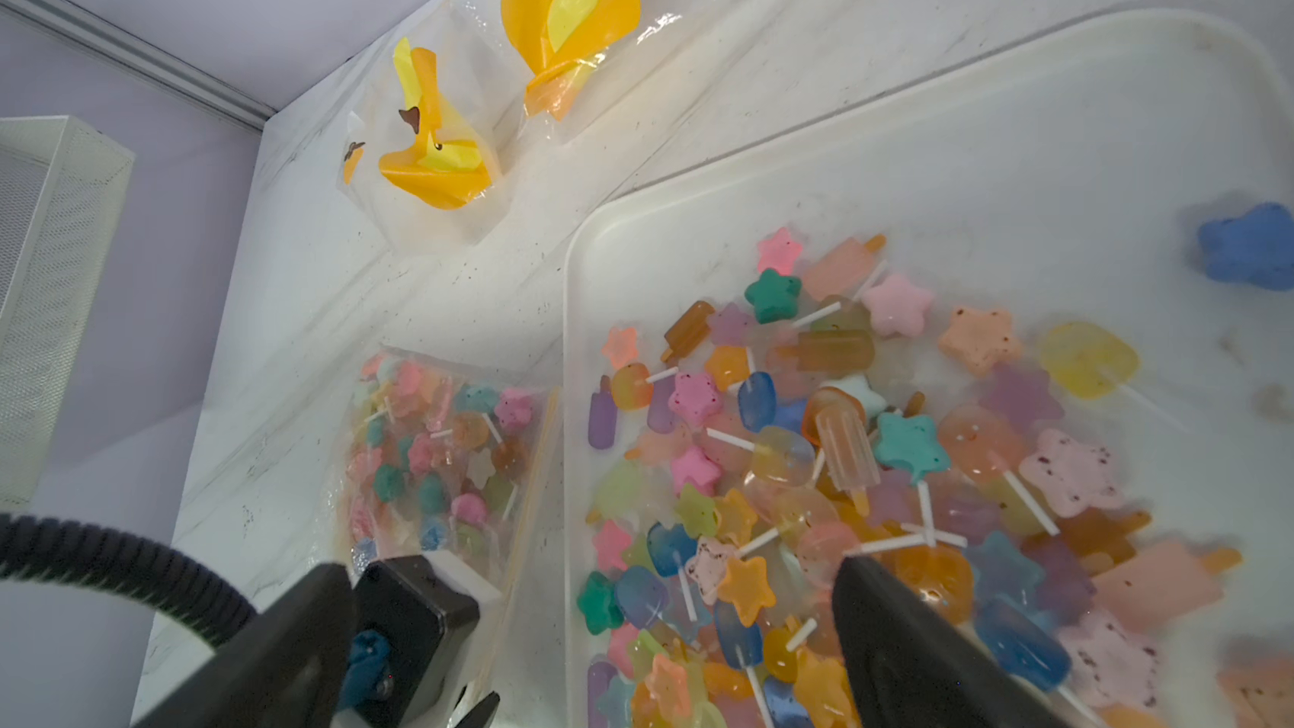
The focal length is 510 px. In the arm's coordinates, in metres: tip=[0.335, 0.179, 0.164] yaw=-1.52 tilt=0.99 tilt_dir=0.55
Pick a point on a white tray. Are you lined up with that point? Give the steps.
White tray: pixel (974, 126)
Spot straight below the gripper: (787, 548)
Error right in the picture ≈ 0.088 m
Error up in the picture ≈ 0.146 m
Picture right, in the arm's axes = (cos(yaw), sin(yaw)) = (cos(-1.52), sin(-1.52)) = (0.051, -0.999)
Picture up, in the arm's axes = (-sin(yaw), cos(yaw)) = (0.999, 0.051)
Move = error right × picture right + error up × picture up = 0.088 × (0.051, -0.999) + 0.146 × (0.999, 0.051) = (0.150, -0.080) m
Goal = tip + move = (0.335, 0.179) + (0.150, -0.080) = (0.485, 0.099) m
Distance to move = √(0.150² + (-0.080)²) = 0.170 m
Lined up (within 0.02 m)? 0.170 ≥ 0.02, so no
